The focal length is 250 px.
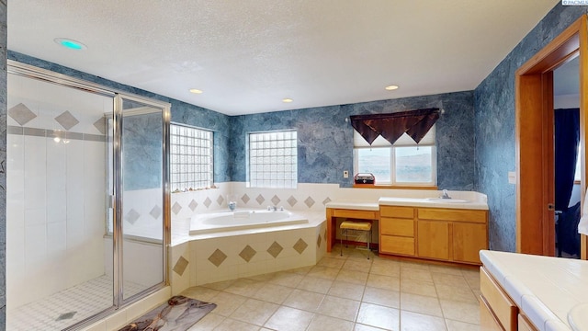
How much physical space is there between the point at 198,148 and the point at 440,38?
390 centimetres

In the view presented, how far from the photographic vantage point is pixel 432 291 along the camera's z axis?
262 centimetres

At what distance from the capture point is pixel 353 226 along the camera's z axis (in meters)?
3.58

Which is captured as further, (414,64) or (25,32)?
(414,64)

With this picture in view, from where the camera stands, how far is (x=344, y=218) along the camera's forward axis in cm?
412

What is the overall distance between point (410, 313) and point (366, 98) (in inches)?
115

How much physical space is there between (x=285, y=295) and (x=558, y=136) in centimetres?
370

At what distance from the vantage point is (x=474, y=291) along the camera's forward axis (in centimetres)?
258

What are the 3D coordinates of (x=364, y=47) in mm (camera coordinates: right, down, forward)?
(628, -1054, 2209)

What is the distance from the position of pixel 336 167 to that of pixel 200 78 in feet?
8.33

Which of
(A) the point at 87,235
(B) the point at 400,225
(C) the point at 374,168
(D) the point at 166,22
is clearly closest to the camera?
(D) the point at 166,22

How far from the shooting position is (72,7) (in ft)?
5.39

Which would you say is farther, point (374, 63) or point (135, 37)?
point (374, 63)

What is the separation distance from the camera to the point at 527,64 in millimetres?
2016

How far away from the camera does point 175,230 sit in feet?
10.6

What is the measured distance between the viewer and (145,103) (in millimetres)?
2537

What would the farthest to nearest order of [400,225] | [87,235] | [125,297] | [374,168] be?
[374,168], [400,225], [87,235], [125,297]

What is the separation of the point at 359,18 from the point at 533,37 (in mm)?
1431

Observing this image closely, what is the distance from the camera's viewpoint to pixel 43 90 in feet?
7.90

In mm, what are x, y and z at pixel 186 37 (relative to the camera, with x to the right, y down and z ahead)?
(-876, -1049, 2023)

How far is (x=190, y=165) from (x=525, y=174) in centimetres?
440

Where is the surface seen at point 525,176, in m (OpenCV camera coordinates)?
(2.01, 0.09, 2.15)

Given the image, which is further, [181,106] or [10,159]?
[181,106]
